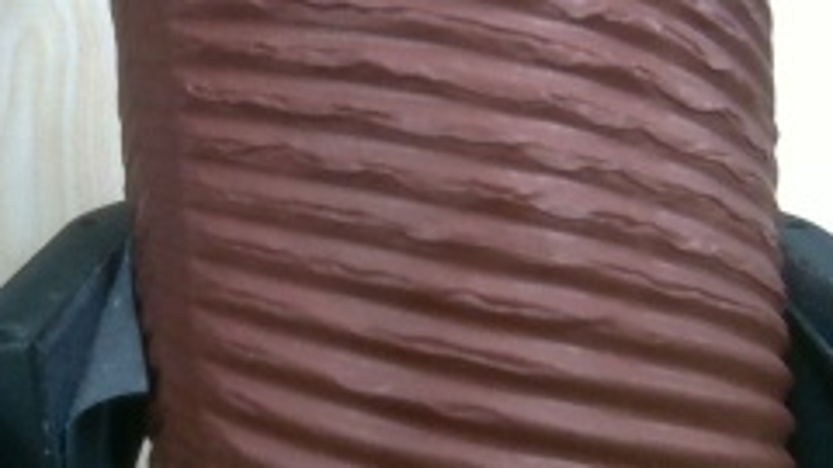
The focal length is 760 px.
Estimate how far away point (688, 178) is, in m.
0.061
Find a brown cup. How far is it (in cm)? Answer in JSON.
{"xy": [446, 206], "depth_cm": 5.6}
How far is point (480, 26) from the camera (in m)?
0.056
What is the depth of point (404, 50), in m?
0.056
